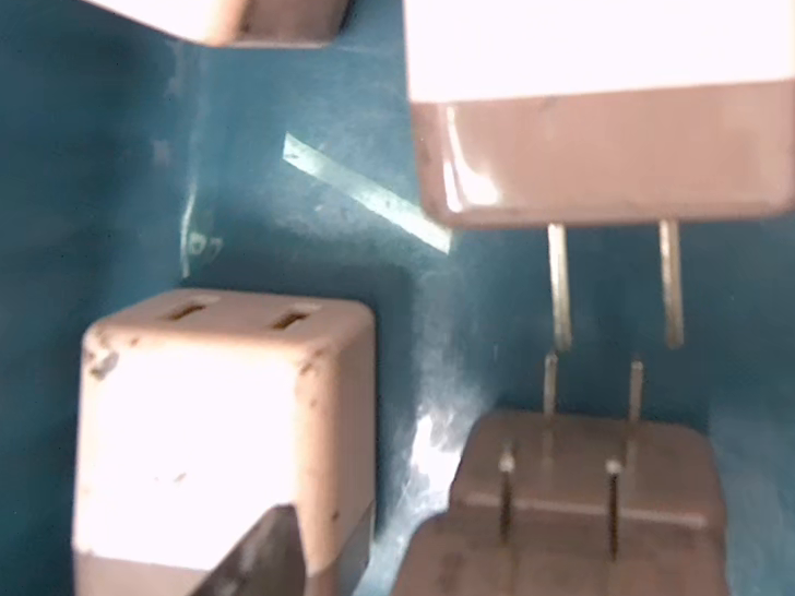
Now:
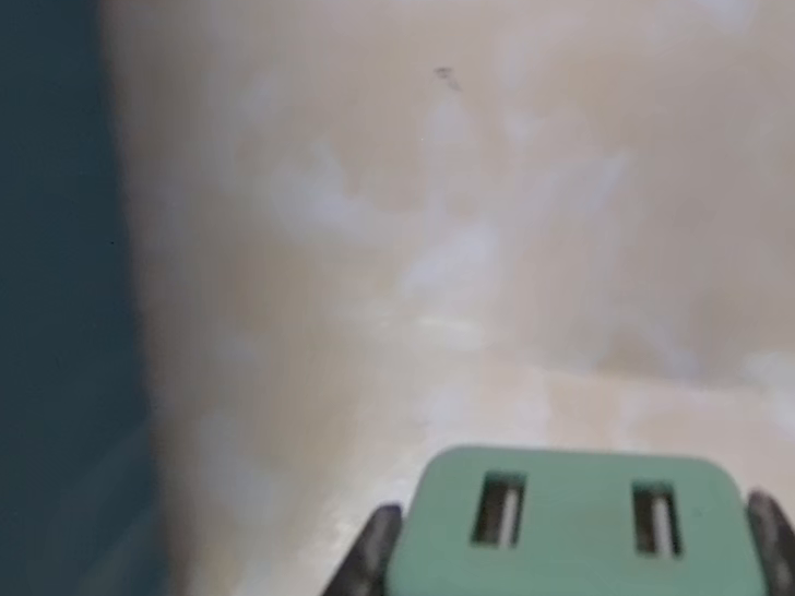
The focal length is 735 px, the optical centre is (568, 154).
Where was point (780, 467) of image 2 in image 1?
out of view
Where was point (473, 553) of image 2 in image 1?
moved
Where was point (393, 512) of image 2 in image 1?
moved
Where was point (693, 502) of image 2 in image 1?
moved
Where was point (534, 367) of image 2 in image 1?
out of view
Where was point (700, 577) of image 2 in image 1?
moved
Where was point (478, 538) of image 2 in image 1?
moved
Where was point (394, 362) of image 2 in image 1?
out of view
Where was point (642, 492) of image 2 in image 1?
moved
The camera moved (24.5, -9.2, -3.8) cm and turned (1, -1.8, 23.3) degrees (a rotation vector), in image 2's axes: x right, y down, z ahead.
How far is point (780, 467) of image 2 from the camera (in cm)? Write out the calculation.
Match in image 1: out of view, so can't triangulate
Depth ≈ 14.1 cm
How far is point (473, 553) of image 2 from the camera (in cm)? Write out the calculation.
Match in image 1: it moved, so can't triangulate
Depth ≈ 6.9 cm
